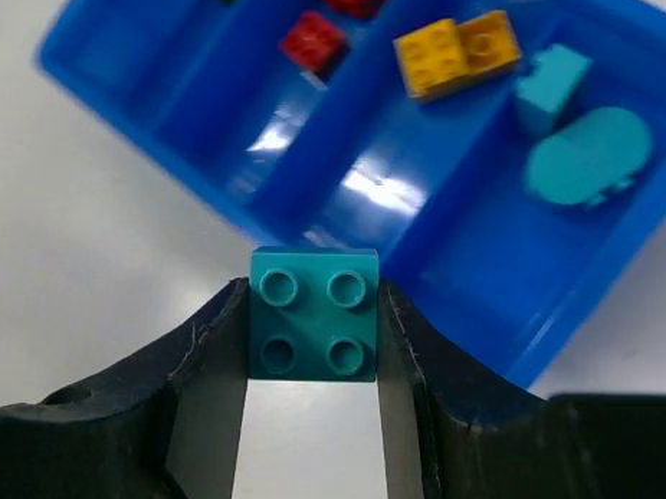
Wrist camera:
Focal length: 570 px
Operator: What's nearer the camera in this picture, the surface at (599, 25) or the surface at (312, 317)? Answer in a sentence.
Robot: It's the surface at (312, 317).
Operator: how far between the surface at (498, 311) and the surface at (312, 317)
Tell me briefly.
Robot: About 223 millimetres apart.
Operator: Estimate depth: the surface at (515, 314). Answer in a sentence.
Robot: It's about 329 millimetres away.
Operator: the surface at (167, 325) or the surface at (616, 19) nearer to camera
Answer in a sentence.
Robot: That's the surface at (616, 19).
Operator: How far away does the surface at (498, 311) sit from the point where this was shot? Answer in a sentence.
Robot: That's 333 millimetres.
Operator: Give me the range from the camera to the surface at (104, 42). Tell me briefly.
Robot: Approximately 373 millimetres.
Operator: How far from the surface at (167, 325) is the surface at (104, 42)? Tell me briefly.
Robot: approx 199 millimetres
